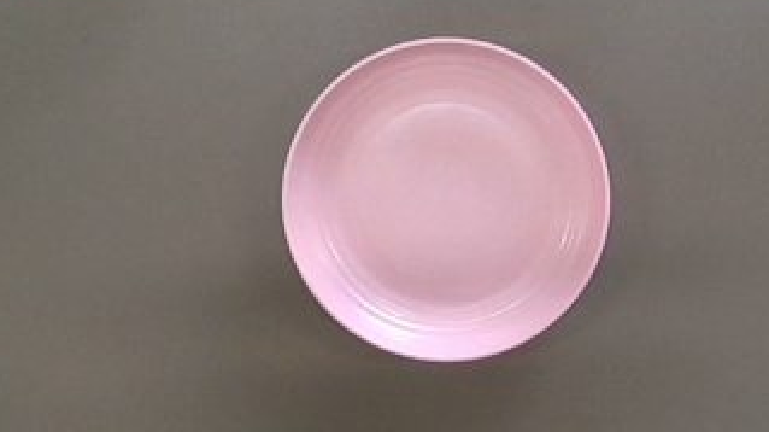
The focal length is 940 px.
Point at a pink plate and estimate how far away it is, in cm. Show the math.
Position in the image: (447, 184)
Opposite edges: (283, 200), (608, 200)
Span in the image = 608 − 283 = 325 px
Real span ≈ 19.6 cm
Distance = focal length × real span / span in the image = 940 × 19.6 / 325 = 56.7 cm
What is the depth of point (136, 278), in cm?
59.6
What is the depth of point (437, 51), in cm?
55.8
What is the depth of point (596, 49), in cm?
57.5
